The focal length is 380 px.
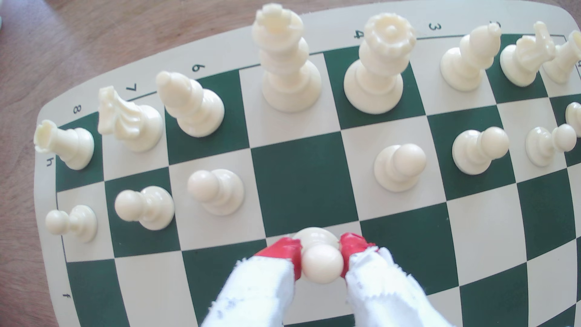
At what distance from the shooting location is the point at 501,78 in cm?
14.9

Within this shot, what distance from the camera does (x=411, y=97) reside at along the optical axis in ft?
0.492

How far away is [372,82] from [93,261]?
0.491ft

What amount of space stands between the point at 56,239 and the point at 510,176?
0.737ft

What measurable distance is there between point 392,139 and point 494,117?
0.051 m

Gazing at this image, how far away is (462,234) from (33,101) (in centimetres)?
24.6

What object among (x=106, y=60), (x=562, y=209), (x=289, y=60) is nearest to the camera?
(x=289, y=60)

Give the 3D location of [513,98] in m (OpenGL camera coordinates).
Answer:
(0.098, 0.034, -0.147)

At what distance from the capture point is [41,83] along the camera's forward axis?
16.8 cm

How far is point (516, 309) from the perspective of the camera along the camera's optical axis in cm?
13.3

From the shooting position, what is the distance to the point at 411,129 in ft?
0.485

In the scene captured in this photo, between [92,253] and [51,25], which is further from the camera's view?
[51,25]

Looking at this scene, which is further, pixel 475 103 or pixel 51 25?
pixel 51 25

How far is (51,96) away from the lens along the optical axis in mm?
165

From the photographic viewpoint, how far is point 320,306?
140 millimetres

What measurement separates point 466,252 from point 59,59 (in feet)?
0.795

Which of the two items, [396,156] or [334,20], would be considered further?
[334,20]

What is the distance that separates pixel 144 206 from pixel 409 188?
10.4 centimetres

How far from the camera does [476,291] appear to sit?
136 millimetres

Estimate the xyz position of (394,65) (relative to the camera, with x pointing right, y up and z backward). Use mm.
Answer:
(28, 33, -112)

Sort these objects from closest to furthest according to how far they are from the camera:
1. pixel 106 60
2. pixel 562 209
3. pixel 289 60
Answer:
1. pixel 289 60
2. pixel 562 209
3. pixel 106 60

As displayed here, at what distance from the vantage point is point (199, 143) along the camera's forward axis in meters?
0.153

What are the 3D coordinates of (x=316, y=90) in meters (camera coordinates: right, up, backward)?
(0.005, 0.033, -0.148)
